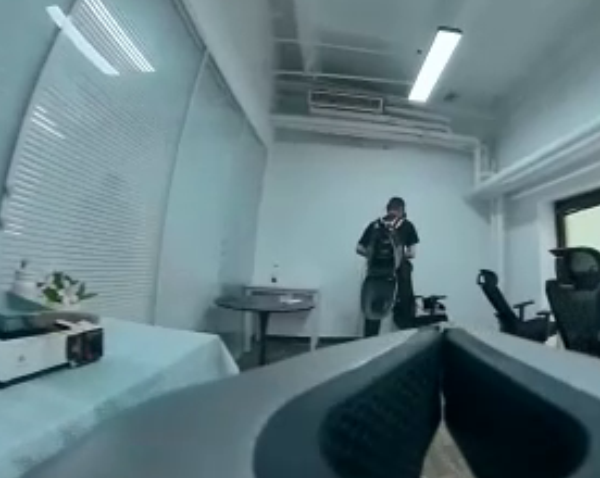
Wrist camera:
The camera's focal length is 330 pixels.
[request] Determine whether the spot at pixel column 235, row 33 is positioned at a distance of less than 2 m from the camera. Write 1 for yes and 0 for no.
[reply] 0
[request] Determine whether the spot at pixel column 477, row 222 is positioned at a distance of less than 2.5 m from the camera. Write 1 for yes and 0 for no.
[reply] 0
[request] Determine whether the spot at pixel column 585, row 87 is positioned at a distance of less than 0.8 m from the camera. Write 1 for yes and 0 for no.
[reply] 0
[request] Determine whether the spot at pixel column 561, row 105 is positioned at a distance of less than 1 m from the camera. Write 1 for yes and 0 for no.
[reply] 0
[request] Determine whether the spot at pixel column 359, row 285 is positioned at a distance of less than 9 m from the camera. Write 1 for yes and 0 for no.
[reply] 1
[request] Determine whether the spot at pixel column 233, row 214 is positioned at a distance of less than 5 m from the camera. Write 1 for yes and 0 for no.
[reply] 1
